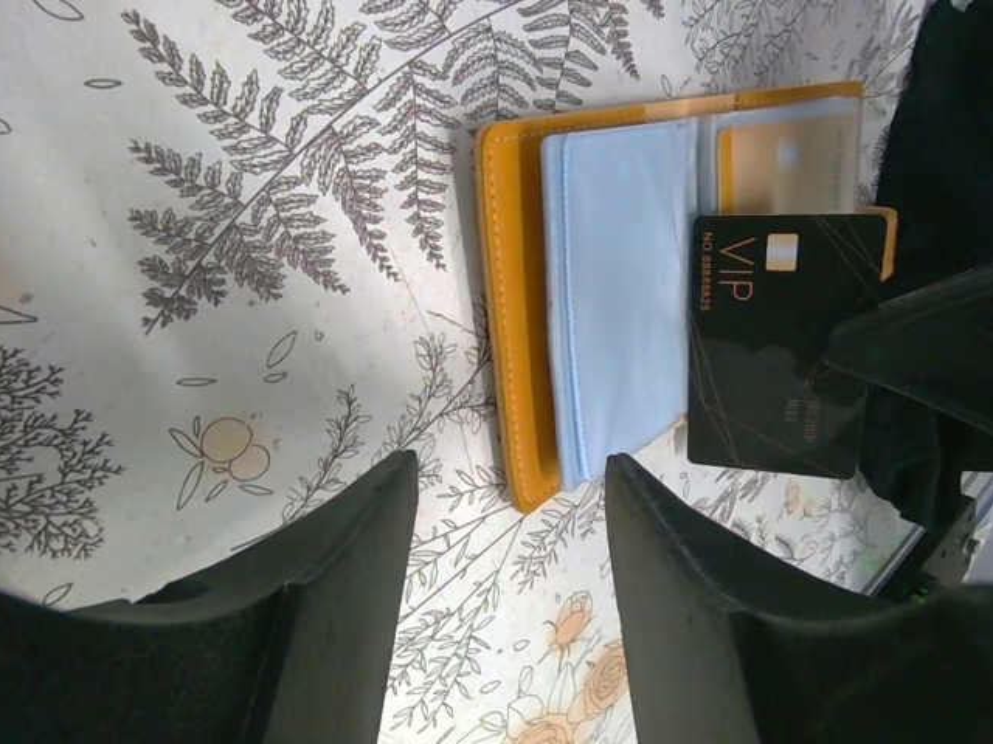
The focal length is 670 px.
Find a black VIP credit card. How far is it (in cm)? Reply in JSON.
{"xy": [790, 270], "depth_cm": 19.7}
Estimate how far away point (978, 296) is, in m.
0.176
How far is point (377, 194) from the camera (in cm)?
14.7
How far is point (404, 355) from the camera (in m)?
0.160
